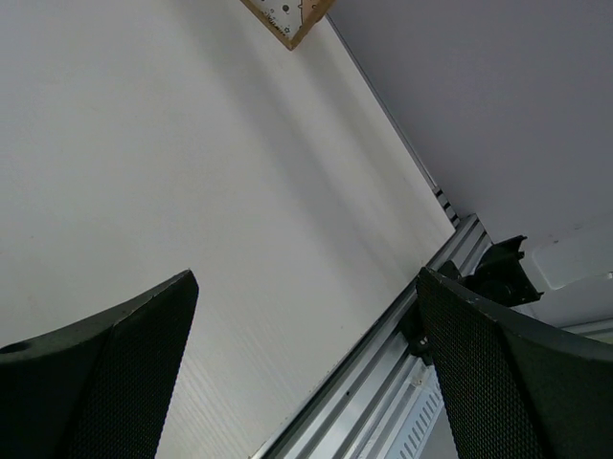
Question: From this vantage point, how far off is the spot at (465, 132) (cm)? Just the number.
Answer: 72.5

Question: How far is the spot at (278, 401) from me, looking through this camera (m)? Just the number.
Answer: 0.343

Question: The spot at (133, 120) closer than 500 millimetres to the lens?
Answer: yes

